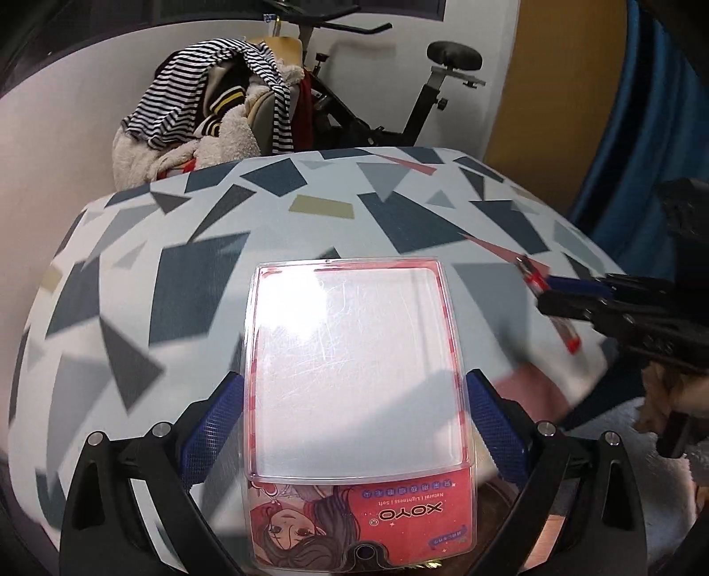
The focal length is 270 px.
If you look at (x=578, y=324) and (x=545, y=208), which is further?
(x=545, y=208)

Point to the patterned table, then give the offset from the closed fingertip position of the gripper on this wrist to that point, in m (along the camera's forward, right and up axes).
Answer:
[310, 230], offset (0.180, -0.048, 0.110)

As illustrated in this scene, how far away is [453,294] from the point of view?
10.10 inches

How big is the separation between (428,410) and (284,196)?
34.9 cm

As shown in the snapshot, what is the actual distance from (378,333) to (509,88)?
0.725 metres

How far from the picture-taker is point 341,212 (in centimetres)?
34.1

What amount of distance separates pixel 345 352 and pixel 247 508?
8.5cm

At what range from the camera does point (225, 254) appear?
274 mm

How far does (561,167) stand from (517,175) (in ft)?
0.446

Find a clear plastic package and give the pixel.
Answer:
(356, 385)

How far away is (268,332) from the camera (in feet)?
0.390

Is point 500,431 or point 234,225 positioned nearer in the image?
point 500,431

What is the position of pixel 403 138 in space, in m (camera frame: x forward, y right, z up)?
(0.924, 0.197, 0.605)

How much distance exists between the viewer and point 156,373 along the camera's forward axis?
17.6 centimetres

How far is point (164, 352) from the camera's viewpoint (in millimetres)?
190

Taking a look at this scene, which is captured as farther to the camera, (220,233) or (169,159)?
(169,159)

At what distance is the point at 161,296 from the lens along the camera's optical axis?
0.750 feet

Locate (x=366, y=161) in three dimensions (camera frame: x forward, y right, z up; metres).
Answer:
(0.477, 0.027, 0.254)

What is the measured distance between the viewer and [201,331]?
208mm
